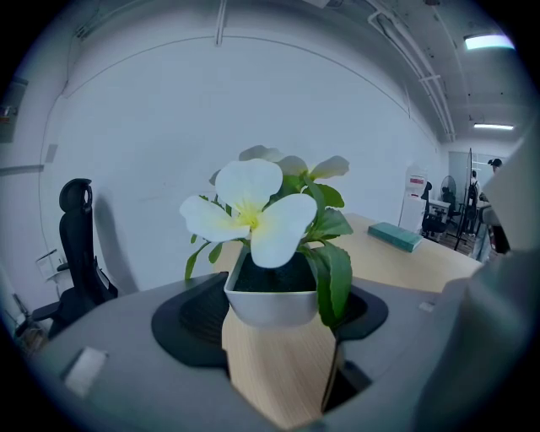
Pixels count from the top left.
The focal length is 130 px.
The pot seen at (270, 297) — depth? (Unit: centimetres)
6.6 centimetres
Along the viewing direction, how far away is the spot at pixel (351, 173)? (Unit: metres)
0.877 metres
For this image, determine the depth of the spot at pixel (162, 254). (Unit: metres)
0.653 metres
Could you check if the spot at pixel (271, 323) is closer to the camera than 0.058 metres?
Nope
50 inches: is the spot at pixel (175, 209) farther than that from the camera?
Nope
